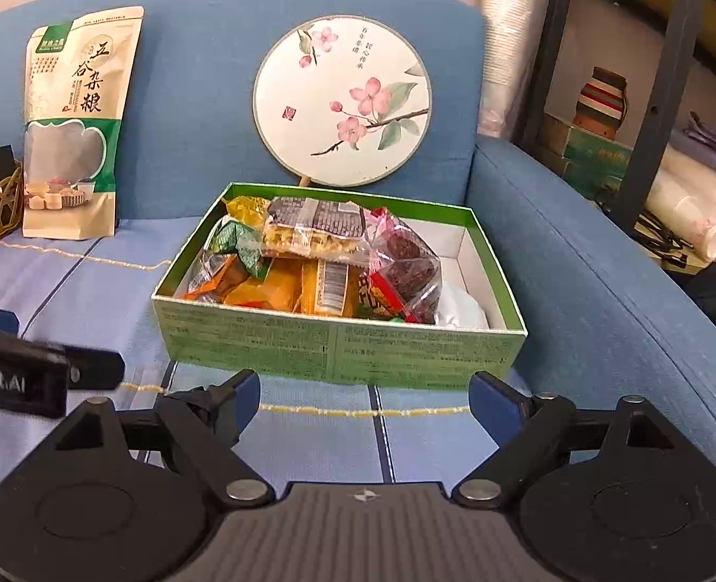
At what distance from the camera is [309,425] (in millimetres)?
251

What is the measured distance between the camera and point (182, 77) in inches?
15.46

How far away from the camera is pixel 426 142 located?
432mm

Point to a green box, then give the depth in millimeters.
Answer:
(342, 351), 257 millimeters

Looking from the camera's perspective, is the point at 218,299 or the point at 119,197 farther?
the point at 119,197

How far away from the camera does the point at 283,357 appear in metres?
0.264

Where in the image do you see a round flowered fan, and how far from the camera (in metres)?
(342,101), 0.400 metres

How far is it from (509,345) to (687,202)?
0.460m

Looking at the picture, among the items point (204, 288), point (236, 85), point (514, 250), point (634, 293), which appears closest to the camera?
point (634, 293)

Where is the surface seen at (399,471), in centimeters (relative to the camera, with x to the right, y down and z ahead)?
(2.5, 11.1, 22.6)

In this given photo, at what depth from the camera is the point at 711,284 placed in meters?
0.310

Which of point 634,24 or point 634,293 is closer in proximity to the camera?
point 634,293

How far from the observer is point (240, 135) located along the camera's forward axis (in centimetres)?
42.3

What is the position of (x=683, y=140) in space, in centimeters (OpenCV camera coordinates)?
(56.3, -25.8, 47.7)

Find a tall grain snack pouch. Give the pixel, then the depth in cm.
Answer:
(76, 123), 34.7 cm

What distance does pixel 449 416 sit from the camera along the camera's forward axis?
26.7 cm

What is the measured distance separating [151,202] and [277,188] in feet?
0.586

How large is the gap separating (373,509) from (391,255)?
249mm

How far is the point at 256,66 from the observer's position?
15.66 inches

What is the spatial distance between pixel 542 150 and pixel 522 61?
13.6 centimetres
